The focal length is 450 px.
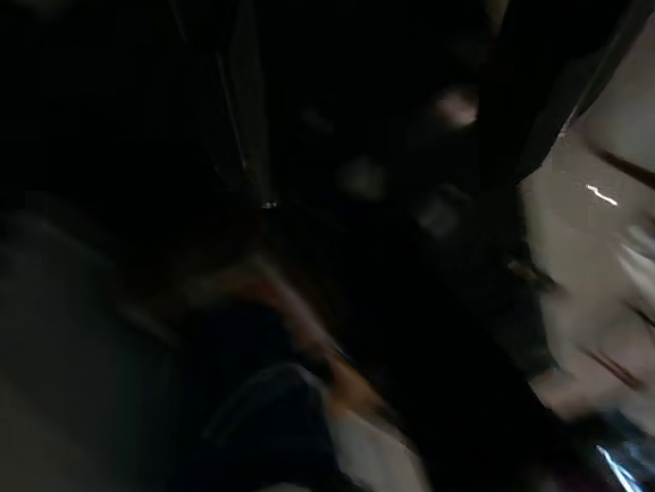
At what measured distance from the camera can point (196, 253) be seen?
89.2cm

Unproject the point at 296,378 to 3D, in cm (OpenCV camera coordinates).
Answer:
(-5.8, 25.3, 85.7)

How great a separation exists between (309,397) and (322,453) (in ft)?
0.351

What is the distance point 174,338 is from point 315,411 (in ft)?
1.127

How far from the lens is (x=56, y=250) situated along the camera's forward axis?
0.883 m

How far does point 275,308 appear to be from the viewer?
3.058 feet

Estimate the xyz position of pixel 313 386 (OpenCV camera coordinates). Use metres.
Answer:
(-0.026, 0.269, 0.860)

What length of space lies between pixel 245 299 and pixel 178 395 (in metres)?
0.220

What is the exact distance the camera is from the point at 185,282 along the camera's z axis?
87.9 cm

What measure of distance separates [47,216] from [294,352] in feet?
1.832

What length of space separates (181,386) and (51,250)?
1.195 ft

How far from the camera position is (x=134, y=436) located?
849 millimetres

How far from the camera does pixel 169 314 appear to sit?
912 millimetres

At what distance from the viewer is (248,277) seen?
2.992ft

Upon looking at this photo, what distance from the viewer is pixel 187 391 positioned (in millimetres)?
838

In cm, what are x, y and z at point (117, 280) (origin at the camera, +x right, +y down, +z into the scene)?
(-44.7, 7.2, 96.5)

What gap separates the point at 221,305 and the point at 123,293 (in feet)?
0.630

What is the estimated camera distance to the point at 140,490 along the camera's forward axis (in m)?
0.829
